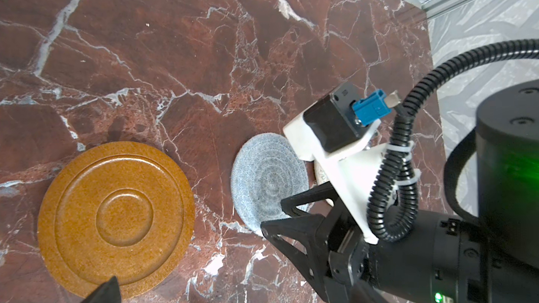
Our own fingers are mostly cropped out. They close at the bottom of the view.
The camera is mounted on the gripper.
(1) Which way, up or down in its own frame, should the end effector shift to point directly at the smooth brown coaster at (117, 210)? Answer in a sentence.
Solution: It's down.
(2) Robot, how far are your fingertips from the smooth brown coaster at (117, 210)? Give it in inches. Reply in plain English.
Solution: Distance from the fingertips to the smooth brown coaster at (117, 210): 5.2 inches.
